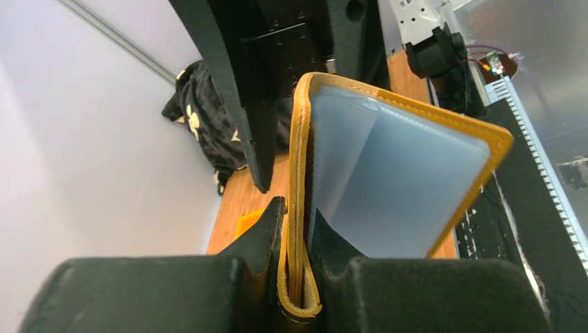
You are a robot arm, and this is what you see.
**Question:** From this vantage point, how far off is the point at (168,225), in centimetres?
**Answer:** 86.7

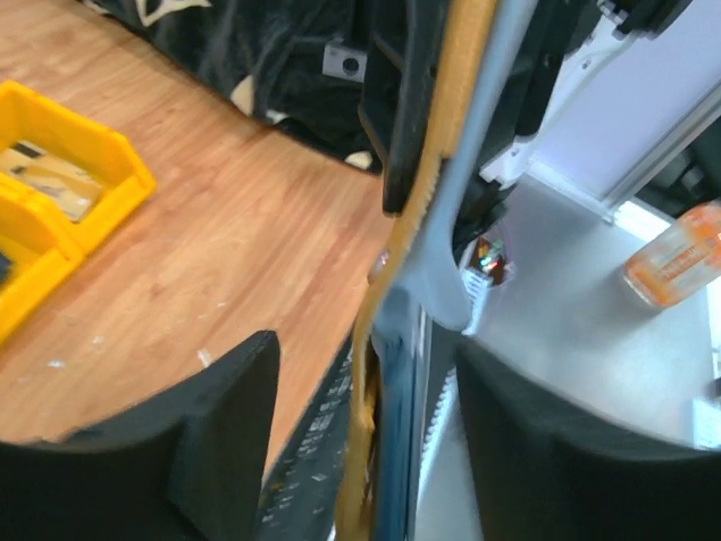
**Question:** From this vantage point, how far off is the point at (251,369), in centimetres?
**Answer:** 11.4

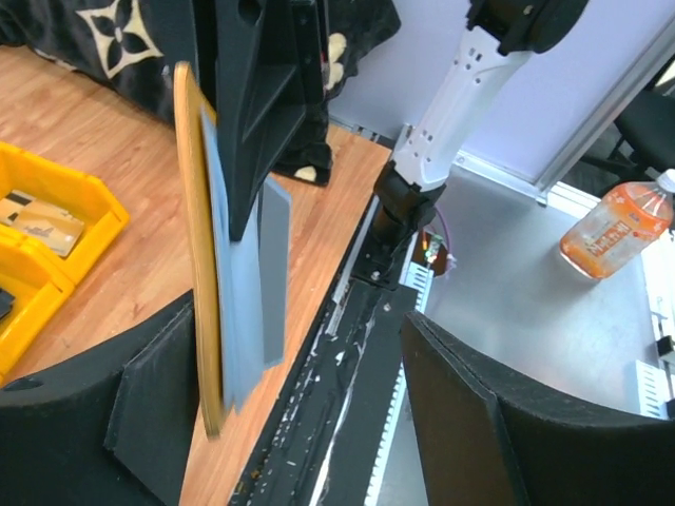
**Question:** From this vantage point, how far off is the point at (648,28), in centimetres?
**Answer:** 68.4

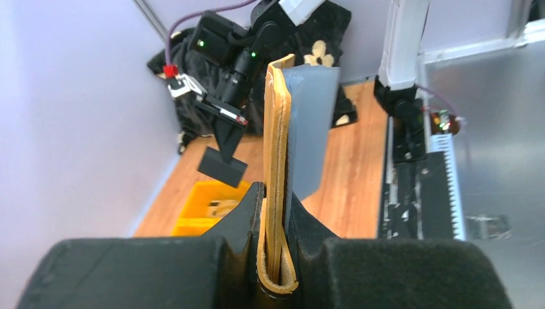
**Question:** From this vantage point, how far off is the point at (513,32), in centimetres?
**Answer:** 68.9

